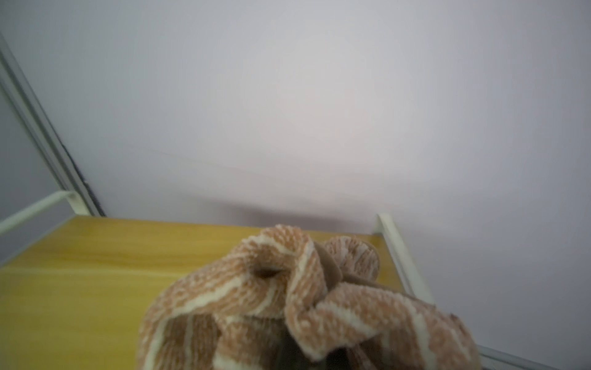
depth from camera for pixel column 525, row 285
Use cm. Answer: 32.6
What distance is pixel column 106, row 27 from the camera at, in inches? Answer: 12.0
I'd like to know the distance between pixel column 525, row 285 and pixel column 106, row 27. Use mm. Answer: 738
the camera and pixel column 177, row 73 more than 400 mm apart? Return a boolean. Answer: False
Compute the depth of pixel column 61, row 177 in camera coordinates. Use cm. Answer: 45.8
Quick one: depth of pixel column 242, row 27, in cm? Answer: 26.5
